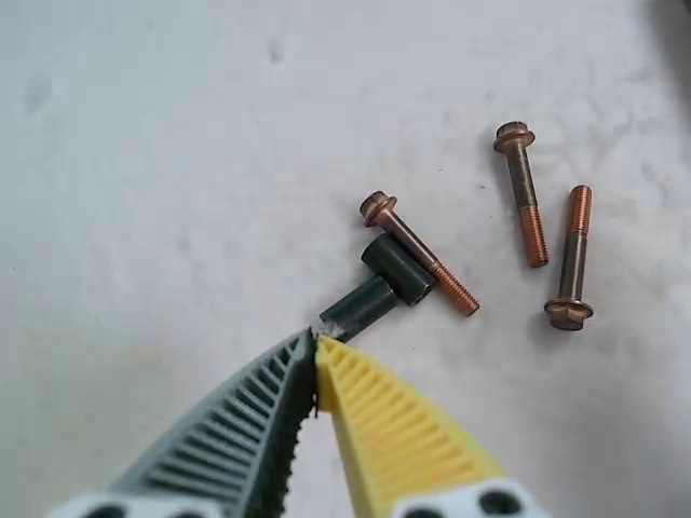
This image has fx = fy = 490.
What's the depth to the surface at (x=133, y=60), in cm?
31.1
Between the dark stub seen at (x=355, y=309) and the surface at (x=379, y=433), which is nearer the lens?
surface at (x=379, y=433)
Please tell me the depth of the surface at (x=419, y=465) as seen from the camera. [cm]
8.8
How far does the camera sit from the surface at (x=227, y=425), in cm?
9.7
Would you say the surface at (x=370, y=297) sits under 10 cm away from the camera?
No
